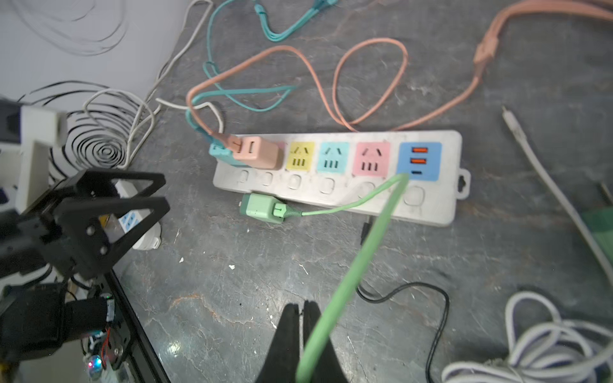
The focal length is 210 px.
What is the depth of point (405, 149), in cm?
20.3
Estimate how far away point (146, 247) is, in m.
0.396
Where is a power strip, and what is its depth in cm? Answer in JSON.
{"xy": [333, 168], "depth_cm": 23.5}
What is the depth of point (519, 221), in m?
0.177
